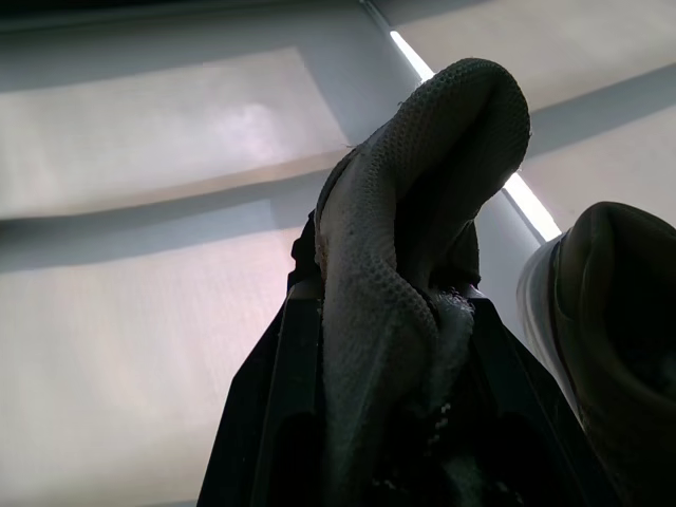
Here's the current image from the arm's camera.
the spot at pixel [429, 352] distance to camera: 6 centimeters
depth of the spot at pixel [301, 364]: 6 centimeters
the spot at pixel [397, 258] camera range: 7 centimeters
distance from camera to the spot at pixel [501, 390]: 6 centimeters
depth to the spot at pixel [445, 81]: 6 centimeters
